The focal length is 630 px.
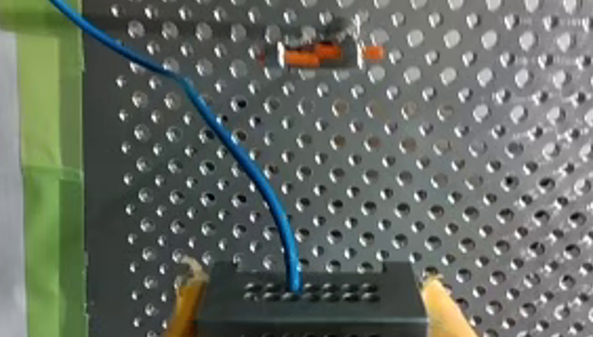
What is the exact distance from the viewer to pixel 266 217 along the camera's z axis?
391mm

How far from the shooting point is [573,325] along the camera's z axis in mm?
387

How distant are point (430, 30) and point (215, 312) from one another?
0.277 metres

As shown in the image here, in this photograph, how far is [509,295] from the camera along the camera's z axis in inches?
15.20

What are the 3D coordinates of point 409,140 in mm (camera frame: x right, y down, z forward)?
(66, -17, 373)

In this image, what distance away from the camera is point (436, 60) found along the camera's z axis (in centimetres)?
36.0

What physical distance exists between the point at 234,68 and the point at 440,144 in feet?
0.420

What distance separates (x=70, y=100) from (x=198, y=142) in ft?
0.267

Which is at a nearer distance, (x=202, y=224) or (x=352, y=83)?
(x=352, y=83)

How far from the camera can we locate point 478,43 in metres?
0.352

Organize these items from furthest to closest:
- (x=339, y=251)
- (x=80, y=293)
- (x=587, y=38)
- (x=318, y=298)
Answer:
(x=80, y=293), (x=339, y=251), (x=587, y=38), (x=318, y=298)

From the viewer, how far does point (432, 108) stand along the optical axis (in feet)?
1.191

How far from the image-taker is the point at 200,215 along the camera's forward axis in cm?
39.6

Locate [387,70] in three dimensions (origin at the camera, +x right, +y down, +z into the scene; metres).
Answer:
(0.052, -0.055, 0.362)

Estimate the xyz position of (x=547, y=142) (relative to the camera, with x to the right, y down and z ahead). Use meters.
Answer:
(0.142, -0.015, 0.360)

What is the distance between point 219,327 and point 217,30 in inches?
11.08

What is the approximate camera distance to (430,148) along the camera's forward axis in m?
0.369

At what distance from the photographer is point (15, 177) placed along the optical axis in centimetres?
40.7

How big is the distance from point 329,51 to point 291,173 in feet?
0.245

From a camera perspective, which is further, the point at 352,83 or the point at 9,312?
the point at 9,312

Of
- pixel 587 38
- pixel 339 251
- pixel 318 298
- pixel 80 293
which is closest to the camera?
pixel 318 298

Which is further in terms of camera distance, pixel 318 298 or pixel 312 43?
pixel 312 43

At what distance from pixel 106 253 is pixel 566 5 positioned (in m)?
0.310
